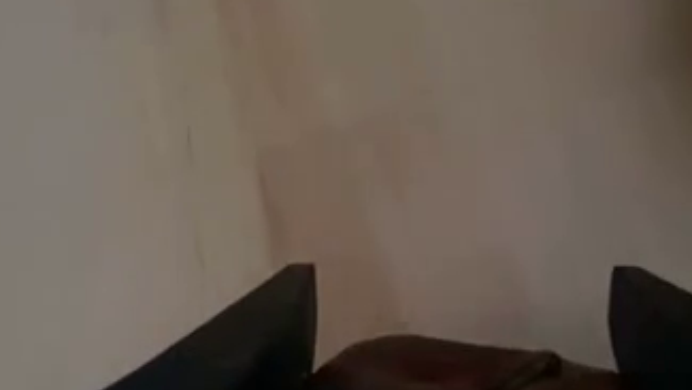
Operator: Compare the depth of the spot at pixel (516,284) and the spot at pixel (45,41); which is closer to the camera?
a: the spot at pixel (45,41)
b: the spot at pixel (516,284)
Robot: b
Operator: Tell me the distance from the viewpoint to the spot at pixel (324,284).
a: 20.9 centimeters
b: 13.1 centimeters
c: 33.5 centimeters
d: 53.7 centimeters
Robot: b
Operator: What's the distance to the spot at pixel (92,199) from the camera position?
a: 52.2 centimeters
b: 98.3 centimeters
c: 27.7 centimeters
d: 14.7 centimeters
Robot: d
